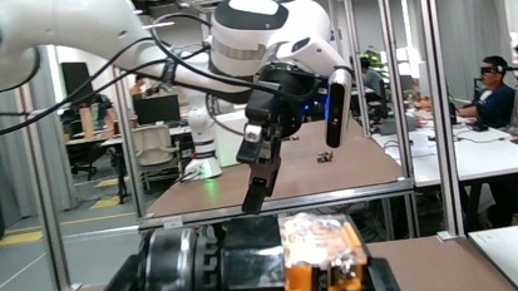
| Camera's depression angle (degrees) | 8 |
